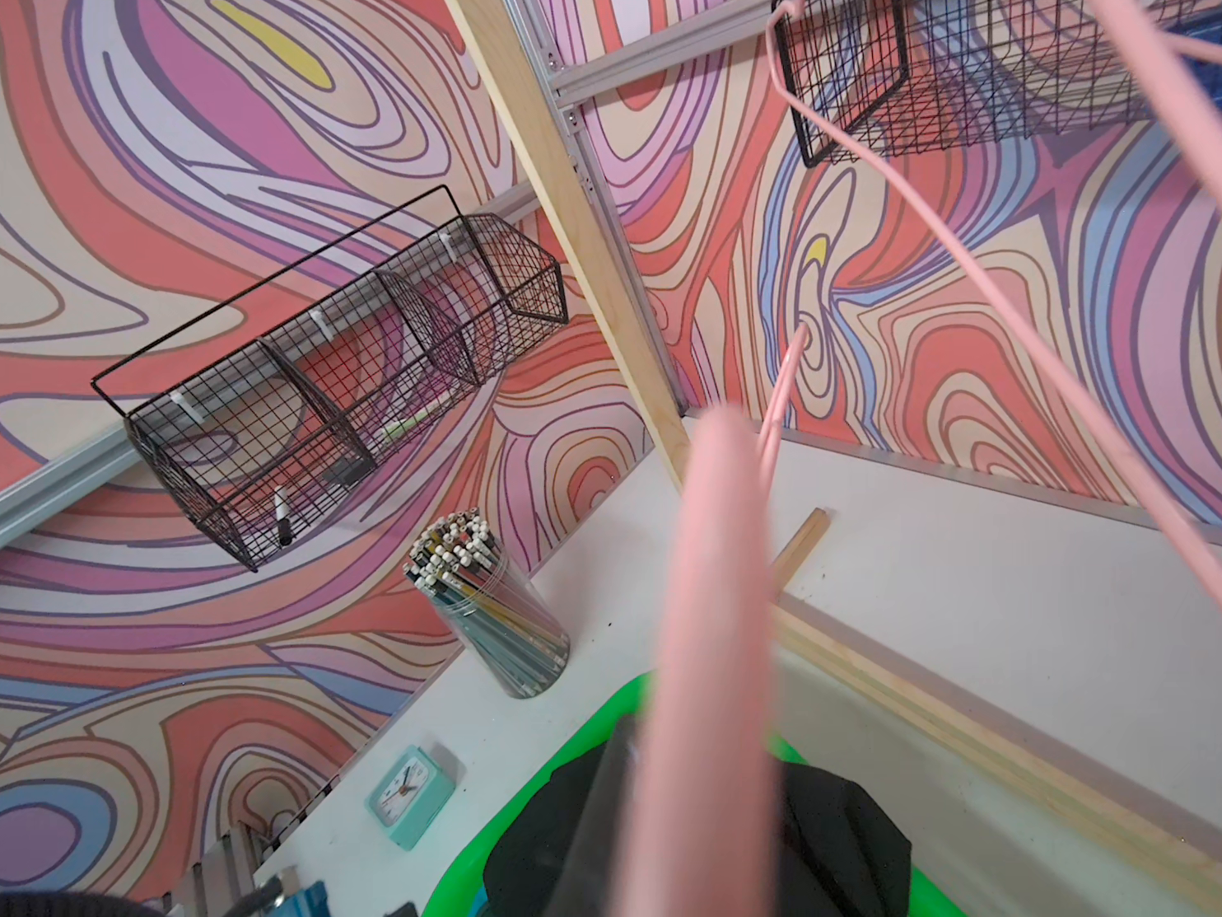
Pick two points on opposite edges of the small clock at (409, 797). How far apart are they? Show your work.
Physical size: about 6.3 cm
Edge pixels: (384, 777), (434, 817)
Size in the image = sqrt((434 - 384)^2 + (817 - 777)^2) = 64 px
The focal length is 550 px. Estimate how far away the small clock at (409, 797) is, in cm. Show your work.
Distance from the camera = focal length * physical size / size in the image = 550 * 6.3 / 64 = 54.1 cm
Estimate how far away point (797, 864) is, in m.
0.080
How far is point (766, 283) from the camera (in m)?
0.670
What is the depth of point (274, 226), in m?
0.528
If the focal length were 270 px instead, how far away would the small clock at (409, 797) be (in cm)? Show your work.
Distance from the camera = focal length * physical size / size in the image = 270 * 6.3 / 64 = 26.6 cm
